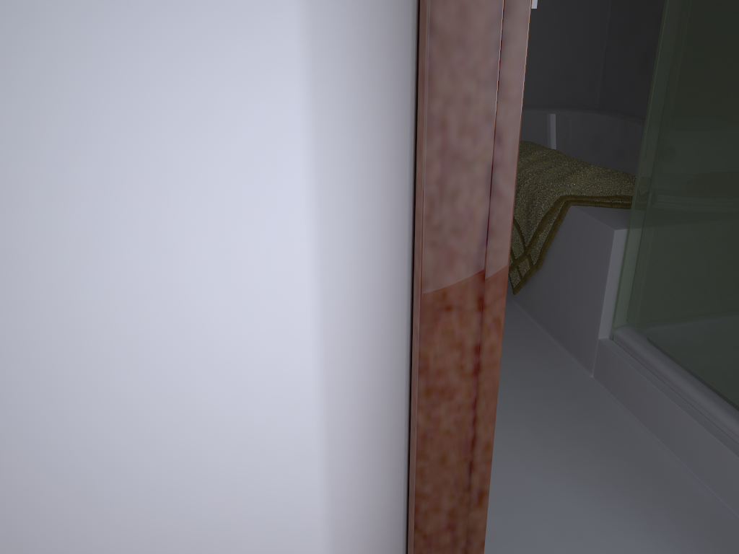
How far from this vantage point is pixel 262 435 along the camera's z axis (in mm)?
608

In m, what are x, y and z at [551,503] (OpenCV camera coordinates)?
(0.40, 0.49, 1.40)

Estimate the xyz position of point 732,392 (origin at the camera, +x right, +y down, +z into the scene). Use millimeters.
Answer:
(803, 255, 1415)

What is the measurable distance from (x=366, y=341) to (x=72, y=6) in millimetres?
354

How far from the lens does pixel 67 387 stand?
1.78 ft

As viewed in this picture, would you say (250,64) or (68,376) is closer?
(250,64)

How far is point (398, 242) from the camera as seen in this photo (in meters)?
0.56

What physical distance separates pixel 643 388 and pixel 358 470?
3.97 feet

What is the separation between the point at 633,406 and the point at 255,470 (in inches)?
52.7

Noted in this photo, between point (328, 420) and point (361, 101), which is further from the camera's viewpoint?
point (328, 420)

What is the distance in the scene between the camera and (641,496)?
141 cm

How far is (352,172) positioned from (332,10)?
4.9 inches

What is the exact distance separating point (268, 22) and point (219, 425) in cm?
35

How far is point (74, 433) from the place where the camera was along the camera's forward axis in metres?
0.56

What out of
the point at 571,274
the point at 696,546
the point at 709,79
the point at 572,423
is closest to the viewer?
the point at 696,546

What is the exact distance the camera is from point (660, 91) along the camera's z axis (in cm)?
152

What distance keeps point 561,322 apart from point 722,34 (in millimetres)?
938

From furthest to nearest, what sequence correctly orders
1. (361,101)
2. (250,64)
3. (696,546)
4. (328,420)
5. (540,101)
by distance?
(540,101) → (696,546) → (328,420) → (361,101) → (250,64)

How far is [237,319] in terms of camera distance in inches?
21.9

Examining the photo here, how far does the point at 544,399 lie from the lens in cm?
176

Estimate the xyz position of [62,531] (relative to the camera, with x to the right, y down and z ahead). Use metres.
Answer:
(-0.29, 0.24, 0.60)

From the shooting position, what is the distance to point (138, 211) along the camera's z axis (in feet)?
1.64

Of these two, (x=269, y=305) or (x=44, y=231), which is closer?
(x=44, y=231)
